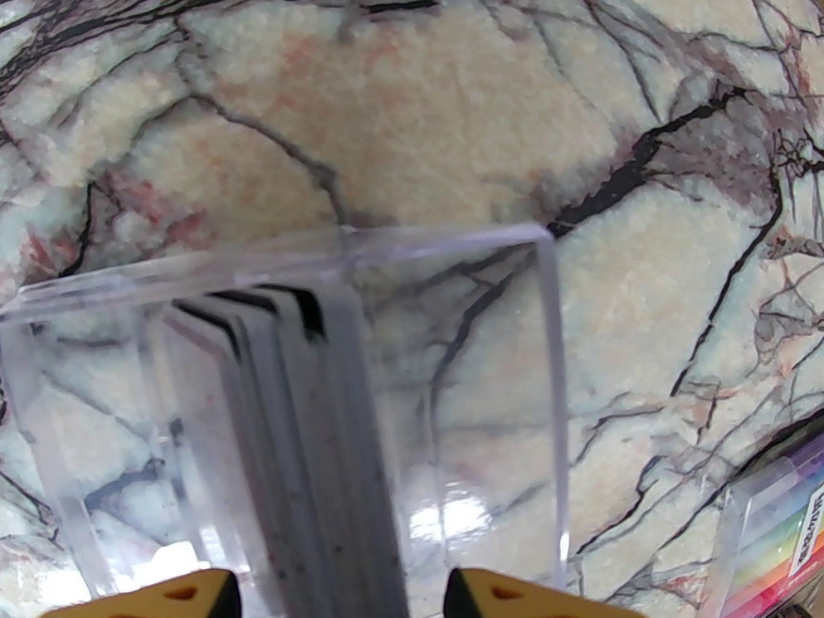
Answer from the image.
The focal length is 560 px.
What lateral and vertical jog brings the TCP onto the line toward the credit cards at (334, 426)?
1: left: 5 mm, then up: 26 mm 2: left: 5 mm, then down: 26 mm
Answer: 1
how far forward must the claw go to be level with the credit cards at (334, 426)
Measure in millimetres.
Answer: 6 mm
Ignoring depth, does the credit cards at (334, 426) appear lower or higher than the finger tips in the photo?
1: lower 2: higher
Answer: 2
